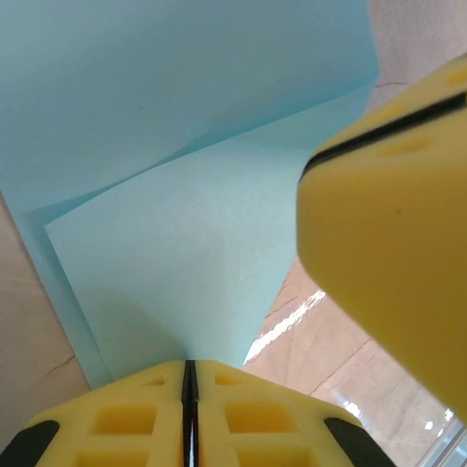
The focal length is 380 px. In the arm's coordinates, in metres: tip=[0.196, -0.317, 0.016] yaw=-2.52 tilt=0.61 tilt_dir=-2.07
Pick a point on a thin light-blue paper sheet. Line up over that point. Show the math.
Thin light-blue paper sheet: pixel (99, 104)
Spot straight below the gripper: (185, 375)
Gap right in the image ≈ -0.020 m
Gap up in the image ≈ 0.062 m
Image right, in the arm's axes = (cos(yaw), sin(yaw)) = (cos(-2.52), sin(-2.52)) = (-0.813, -0.582)
Image up, in the arm's axes = (-sin(yaw), cos(yaw)) = (0.582, -0.813)
Move = gap right × image right + gap up × image up = -0.020 × (-0.813, -0.582) + 0.062 × (0.582, -0.813) = (0.052, -0.039) m
Target = tip + move = (0.196, -0.317) + (0.052, -0.039) = (0.248, -0.356) m
Length of the move = √(0.052² + (-0.039)²) = 0.065 m
Lined up before moving (within 0.02 m)? 0.065 ≥ 0.02, so no
